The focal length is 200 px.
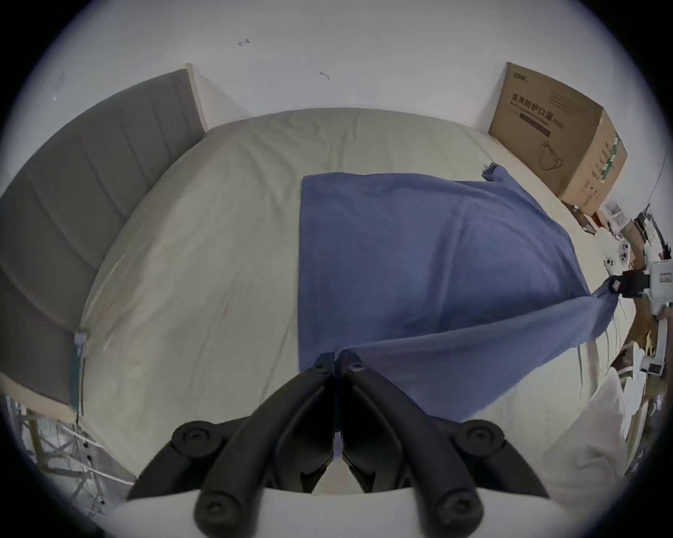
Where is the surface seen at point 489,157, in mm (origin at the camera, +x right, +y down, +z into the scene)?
(529, -387, 505)

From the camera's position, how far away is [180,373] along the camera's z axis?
0.17 m

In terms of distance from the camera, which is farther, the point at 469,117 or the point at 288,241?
the point at 469,117

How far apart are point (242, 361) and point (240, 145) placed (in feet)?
1.95

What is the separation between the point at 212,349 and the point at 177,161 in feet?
2.31

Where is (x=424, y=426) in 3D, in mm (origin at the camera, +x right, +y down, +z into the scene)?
(28, 50, 48)

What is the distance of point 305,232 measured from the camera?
28.3 cm

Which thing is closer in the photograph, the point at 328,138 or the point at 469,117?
the point at 328,138

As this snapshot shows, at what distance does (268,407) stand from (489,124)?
1.41 metres

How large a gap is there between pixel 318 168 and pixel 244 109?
0.72 metres

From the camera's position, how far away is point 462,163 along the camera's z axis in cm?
44.1

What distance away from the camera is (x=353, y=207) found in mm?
315

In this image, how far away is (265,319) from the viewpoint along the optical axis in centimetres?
21.2

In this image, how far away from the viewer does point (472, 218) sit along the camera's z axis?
31.0cm

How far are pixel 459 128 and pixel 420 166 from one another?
0.64 m

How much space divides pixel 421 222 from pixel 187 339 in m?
0.37

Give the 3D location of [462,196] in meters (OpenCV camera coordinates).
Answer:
(0.256, -0.150, 0.348)

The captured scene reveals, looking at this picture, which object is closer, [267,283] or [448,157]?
[267,283]

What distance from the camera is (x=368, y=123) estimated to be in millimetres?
581

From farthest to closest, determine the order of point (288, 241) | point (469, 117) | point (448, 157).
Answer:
point (469, 117) > point (448, 157) > point (288, 241)

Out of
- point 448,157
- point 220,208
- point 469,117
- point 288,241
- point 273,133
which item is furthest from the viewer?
point 469,117

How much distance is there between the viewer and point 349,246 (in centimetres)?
27.0

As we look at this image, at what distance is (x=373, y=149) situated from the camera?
44.3cm
